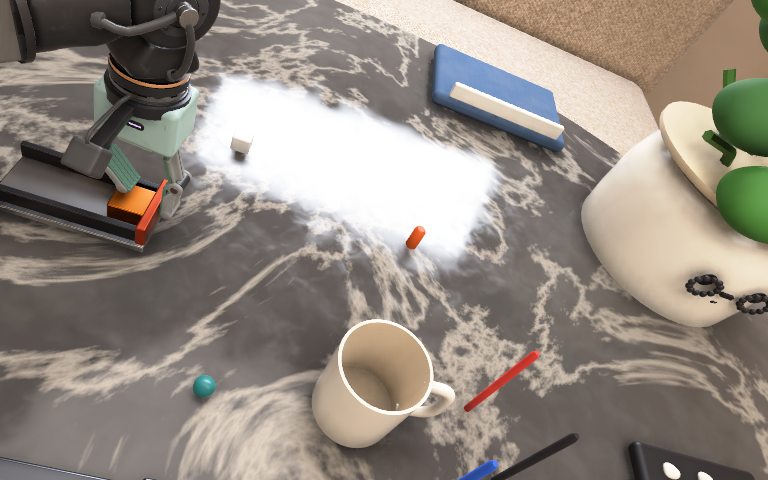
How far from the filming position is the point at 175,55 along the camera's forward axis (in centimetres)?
41.2

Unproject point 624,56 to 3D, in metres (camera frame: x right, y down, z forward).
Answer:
(1.009, -0.770, 2.206)

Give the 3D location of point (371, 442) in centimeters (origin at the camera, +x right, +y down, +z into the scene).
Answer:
(-1.2, 19.0, 49.4)

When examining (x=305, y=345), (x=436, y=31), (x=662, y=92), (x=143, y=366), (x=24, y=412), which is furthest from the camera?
(x=662, y=92)

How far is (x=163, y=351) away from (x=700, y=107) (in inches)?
34.19

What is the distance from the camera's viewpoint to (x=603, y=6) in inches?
81.30

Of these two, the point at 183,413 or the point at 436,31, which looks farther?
the point at 436,31

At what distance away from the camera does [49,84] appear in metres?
0.640

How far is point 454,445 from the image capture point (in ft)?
1.786

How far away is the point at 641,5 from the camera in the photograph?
80.68 inches

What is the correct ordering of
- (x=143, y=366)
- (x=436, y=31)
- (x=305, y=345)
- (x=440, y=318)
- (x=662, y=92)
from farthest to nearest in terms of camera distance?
(x=662, y=92) > (x=436, y=31) > (x=440, y=318) > (x=305, y=345) > (x=143, y=366)

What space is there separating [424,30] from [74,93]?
4.563 ft

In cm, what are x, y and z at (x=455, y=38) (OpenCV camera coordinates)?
(25.4, -71.6, 186.8)

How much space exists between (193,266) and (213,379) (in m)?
0.135

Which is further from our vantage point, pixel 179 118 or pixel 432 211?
pixel 432 211

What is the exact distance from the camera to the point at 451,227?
753 mm

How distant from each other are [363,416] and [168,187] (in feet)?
0.954

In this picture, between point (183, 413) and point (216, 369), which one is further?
point (216, 369)

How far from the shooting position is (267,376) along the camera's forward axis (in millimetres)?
515

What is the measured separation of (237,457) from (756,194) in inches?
25.12

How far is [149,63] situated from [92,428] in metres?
0.298

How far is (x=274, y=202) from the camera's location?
2.158 ft

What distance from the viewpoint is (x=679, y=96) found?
103.97 inches
